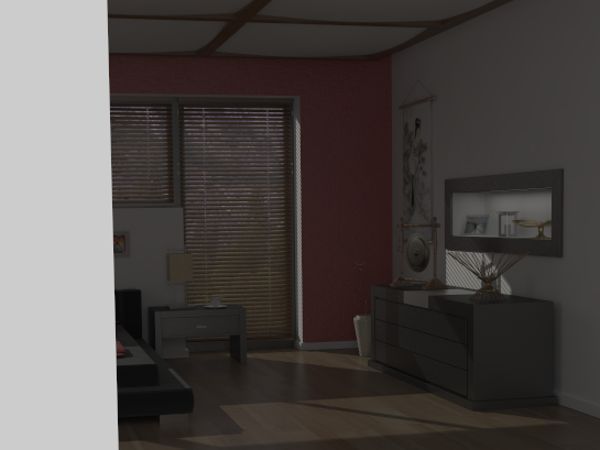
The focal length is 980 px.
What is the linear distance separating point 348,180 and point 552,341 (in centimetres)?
291

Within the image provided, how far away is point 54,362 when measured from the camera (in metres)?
1.35

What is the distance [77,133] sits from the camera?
53.3 inches

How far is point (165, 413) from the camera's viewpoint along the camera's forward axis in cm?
525

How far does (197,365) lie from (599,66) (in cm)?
361

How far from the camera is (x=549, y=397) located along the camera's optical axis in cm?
568

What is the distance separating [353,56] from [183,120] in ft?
4.83

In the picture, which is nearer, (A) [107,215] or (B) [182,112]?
(A) [107,215]

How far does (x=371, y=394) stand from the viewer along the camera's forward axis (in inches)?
239

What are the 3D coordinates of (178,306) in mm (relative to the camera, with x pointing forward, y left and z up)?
(7412, 927, -623)

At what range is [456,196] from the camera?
7.17m

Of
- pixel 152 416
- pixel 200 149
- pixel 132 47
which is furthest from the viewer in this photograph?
pixel 200 149

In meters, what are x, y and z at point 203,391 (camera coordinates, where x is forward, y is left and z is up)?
(6.24, 0.63, -1.07)

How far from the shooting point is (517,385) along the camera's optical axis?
565 cm

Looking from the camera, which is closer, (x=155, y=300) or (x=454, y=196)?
(x=454, y=196)

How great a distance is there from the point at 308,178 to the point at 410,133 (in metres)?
0.90

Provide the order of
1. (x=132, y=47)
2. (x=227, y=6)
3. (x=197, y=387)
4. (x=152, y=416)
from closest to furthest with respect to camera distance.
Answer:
1. (x=152, y=416)
2. (x=227, y=6)
3. (x=197, y=387)
4. (x=132, y=47)

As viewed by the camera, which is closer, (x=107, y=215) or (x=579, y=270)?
(x=107, y=215)

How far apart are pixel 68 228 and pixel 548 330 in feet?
15.5

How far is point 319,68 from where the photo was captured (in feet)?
26.7

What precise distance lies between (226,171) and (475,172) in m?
2.22

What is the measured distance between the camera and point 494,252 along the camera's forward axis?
6490mm

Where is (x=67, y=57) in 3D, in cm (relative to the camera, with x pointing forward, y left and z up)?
(135, 32, 23)
